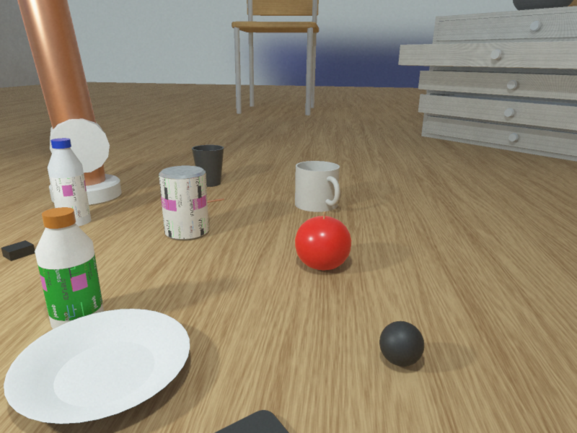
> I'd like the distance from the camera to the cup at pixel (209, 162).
roughly 96.1 cm
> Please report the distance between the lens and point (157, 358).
roughly 41.4 cm
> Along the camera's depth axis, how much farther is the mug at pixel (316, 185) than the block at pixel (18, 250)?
roughly 19.3 cm
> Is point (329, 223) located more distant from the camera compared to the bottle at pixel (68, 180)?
no
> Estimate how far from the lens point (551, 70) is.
roughly 129.1 cm
